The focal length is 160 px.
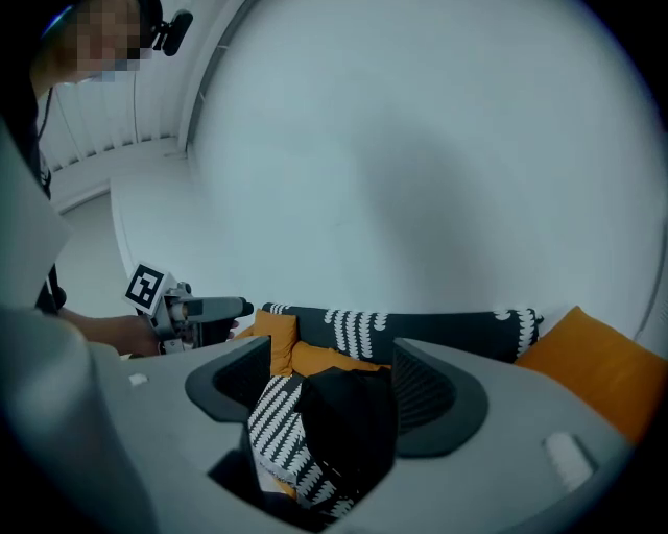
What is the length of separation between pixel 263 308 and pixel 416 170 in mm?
1300

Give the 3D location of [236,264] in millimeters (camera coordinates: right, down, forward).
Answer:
(-857, -7, 1306)

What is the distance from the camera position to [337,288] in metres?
0.68

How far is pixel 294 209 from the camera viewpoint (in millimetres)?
662

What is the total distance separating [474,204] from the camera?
294 millimetres

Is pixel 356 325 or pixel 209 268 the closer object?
pixel 356 325

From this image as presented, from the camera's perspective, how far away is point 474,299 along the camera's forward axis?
1.181 ft

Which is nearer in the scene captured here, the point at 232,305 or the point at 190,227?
the point at 232,305

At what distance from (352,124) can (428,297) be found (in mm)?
593

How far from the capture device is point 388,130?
1.125ft

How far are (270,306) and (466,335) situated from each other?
1.16 m

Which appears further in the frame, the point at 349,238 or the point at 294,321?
the point at 294,321

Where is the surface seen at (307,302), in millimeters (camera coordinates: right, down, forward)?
(-132, 210, 854)

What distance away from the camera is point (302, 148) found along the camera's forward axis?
526 millimetres

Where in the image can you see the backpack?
[350, 422]

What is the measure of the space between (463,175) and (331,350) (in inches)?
31.45

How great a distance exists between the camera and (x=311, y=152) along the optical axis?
1.675 ft

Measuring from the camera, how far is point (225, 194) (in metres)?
1.04
